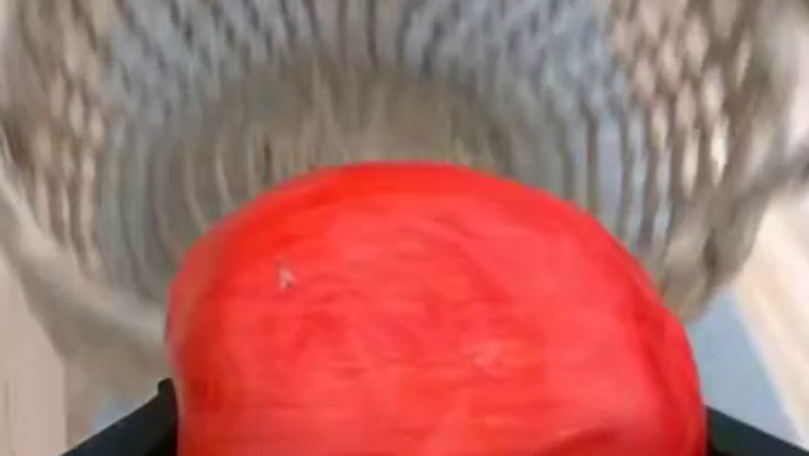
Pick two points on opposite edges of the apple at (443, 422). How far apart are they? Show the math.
True size ≈ 5.9 cm
Edge pixels: (178, 422), (705, 422)
Apparent size = 705 - 178 = 527 px
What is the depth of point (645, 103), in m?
0.384
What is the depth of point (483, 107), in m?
0.467
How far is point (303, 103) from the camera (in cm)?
46.1
